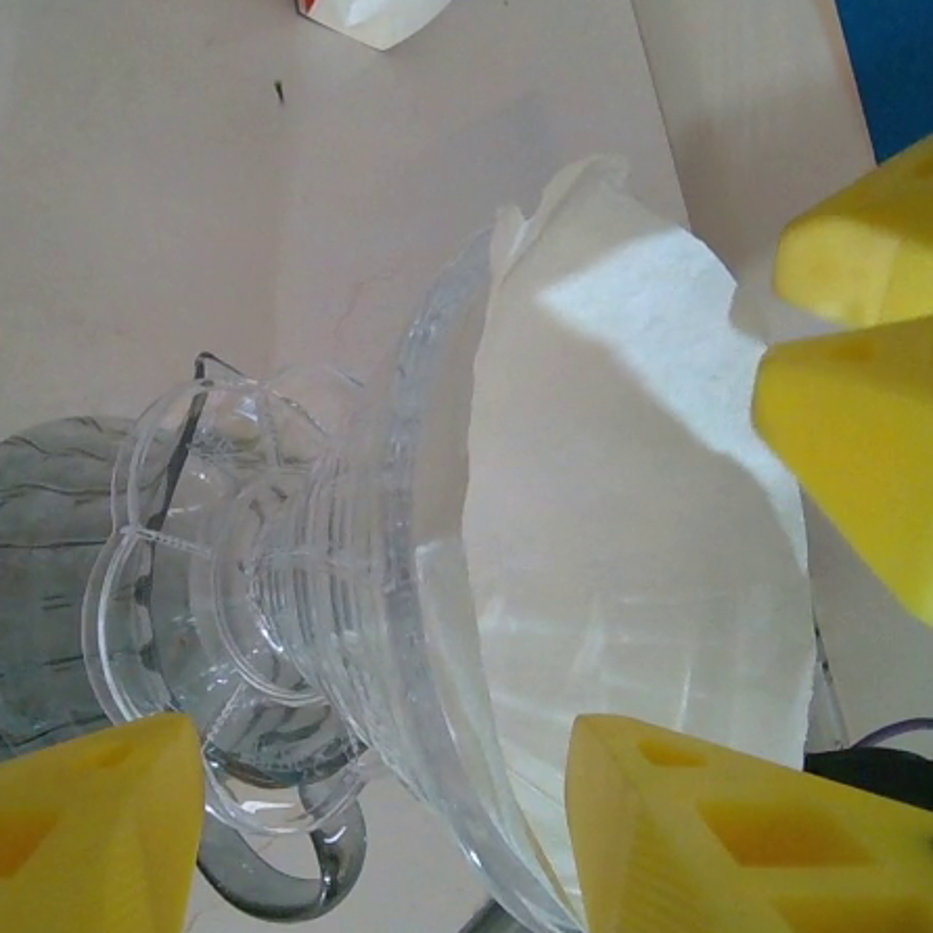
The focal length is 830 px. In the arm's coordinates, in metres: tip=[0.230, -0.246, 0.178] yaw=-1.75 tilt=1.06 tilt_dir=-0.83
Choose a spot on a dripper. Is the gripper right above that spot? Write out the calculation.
Dripper: pixel (310, 576)
Going straight down, the gripper lands at: (387, 754)
Error right in the picture ≈ 0.009 m, after correcting for the viewing angle (in raw pixels, the point is left of the landing spot)
Error up in the picture ≈ 0.024 m
Picture right, in the arm's axes = (cos(yaw), sin(yaw)) = (cos(-1.75), sin(-1.75)) = (-0.178, -0.984)
Picture up, in the arm's axes = (-sin(yaw), cos(yaw)) = (0.984, -0.178)
Move = error right × picture right + error up × picture up = 0.009 × (-0.178, -0.984) + 0.024 × (0.984, -0.178) = (0.022, -0.013) m
New position = tip + move = (0.230, -0.246) + (0.022, -0.013) = (0.252, -0.259) m
Length of the move = √(0.022² + (-0.013)²) = 0.026 m
Lined up (within 0.02 m)? 0.026 ≥ 0.02, so no
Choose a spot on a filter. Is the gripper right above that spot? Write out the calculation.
Filter: pixel (624, 471)
Going straight down, the gripper lands at: (387, 754)
Error right in the picture ≈ 0.068 m
Error up in the picture ≈ 0.048 m
Picture right, in the arm's axes = (cos(yaw), sin(yaw)) = (cos(-1.75), sin(-1.75)) = (-0.178, -0.984)
Picture up, in the arm's axes = (-sin(yaw), cos(yaw)) = (0.984, -0.178)
Move = error right × picture right + error up × picture up = 0.068 × (-0.178, -0.984) + 0.048 × (0.984, -0.178) = (0.035, -0.075) m
New position = tip + move = (0.230, -0.246) + (0.035, -0.075) = (0.265, -0.321) m
Length of the move = √(0.035² + (-0.075)²) = 0.083 m
Lined up (within 0.02 m)? 0.083 ≥ 0.02, so no
